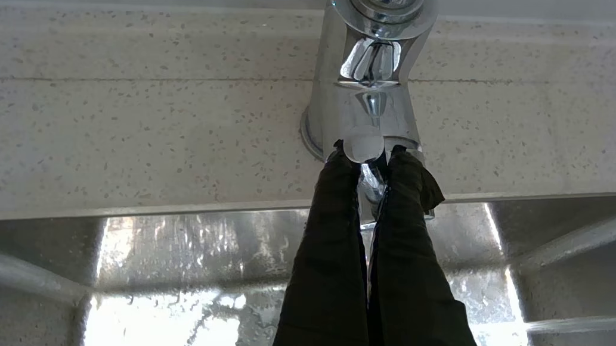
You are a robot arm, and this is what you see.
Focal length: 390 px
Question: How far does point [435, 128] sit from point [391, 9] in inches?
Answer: 5.1

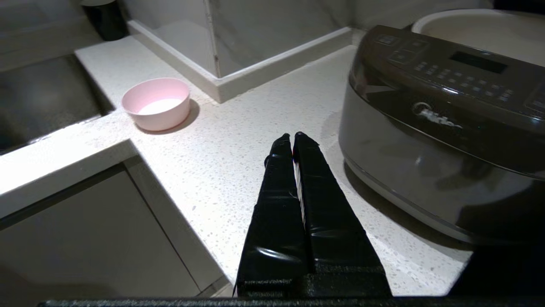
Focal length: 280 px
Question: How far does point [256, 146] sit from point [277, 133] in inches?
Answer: 1.8

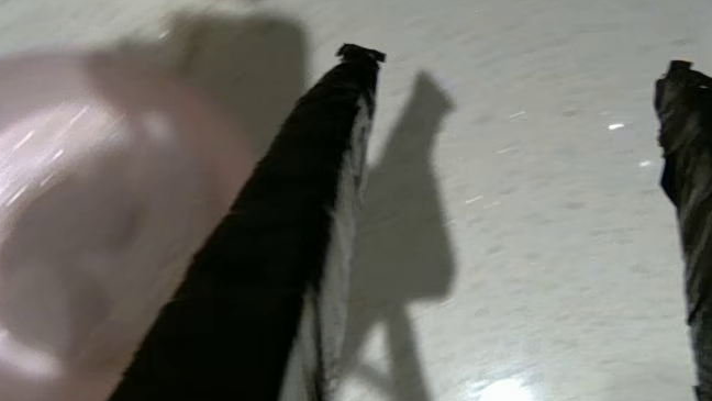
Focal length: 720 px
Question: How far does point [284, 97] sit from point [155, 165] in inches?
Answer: 2.3

